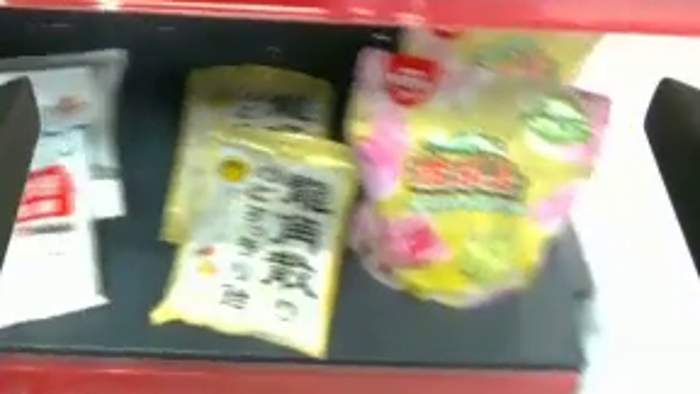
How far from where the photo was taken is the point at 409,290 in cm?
66.1

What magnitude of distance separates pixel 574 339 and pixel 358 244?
188mm

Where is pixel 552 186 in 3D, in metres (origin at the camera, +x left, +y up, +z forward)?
(-0.140, 0.009, 0.572)

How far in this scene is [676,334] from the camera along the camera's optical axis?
4.423ft

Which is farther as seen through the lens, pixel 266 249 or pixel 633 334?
pixel 633 334

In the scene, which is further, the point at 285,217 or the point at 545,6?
the point at 285,217

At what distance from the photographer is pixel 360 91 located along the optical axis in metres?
0.55

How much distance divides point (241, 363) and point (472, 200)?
8.34 inches

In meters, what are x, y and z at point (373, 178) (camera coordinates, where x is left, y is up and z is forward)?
(-0.016, 0.014, 0.587)

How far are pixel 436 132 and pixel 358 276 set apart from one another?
165 mm

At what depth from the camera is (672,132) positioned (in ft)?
0.40

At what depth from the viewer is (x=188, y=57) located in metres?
0.76

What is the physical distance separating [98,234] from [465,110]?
31.8 cm

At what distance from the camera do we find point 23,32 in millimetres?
721

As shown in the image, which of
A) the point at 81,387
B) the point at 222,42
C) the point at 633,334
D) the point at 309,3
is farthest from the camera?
the point at 633,334

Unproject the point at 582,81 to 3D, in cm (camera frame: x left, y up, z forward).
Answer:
(-15.7, 8.0, 55.5)

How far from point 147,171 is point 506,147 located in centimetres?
31.5

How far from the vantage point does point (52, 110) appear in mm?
656

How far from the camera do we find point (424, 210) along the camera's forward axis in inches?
23.46

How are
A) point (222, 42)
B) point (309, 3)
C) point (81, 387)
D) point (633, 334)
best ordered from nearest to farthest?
point (309, 3) → point (81, 387) → point (222, 42) → point (633, 334)

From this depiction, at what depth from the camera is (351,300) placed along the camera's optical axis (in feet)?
2.14

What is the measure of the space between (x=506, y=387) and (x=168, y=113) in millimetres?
374

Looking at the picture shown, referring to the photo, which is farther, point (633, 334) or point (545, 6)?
point (633, 334)
